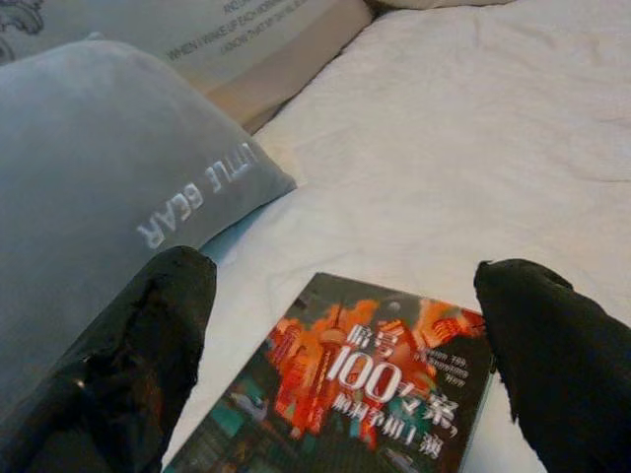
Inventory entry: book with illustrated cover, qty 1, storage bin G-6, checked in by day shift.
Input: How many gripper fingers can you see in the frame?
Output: two
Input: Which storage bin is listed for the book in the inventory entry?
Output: G-6
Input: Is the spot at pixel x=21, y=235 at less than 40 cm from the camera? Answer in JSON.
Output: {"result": true}
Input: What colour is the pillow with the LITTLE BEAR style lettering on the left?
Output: grey
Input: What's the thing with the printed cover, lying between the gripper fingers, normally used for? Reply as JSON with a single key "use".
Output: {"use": "reading"}
